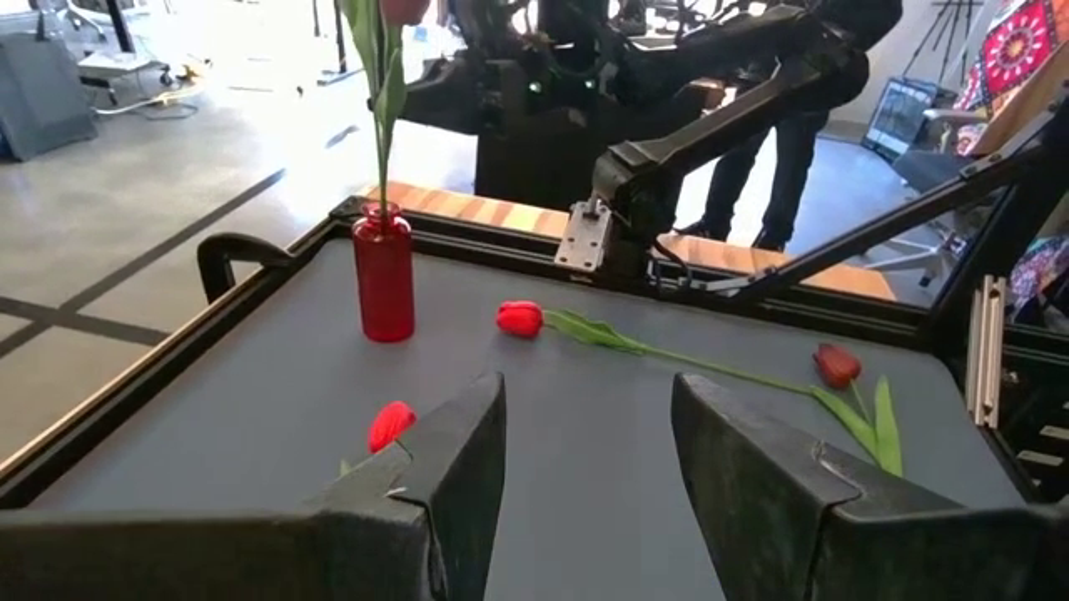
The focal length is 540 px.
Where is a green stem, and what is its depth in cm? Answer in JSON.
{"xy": [732, 373], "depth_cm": 54.4}
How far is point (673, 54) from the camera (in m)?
0.51
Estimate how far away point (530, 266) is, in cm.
65.9
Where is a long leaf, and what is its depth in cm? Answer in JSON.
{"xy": [859, 428], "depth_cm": 48.4}
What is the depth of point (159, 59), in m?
3.71
